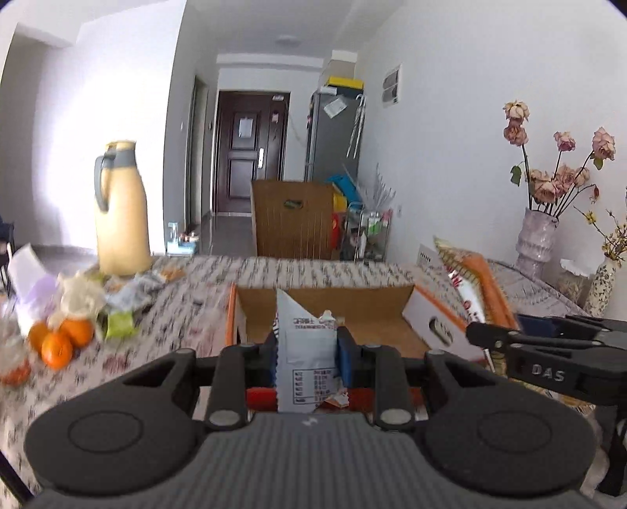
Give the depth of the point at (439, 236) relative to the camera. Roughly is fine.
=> 1.6 m
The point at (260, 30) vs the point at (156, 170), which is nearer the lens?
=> The point at (156, 170)
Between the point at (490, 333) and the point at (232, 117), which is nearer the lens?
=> The point at (490, 333)
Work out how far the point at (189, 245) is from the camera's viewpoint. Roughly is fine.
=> 2.8 m
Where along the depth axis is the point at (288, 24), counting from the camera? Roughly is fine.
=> 2.7 m
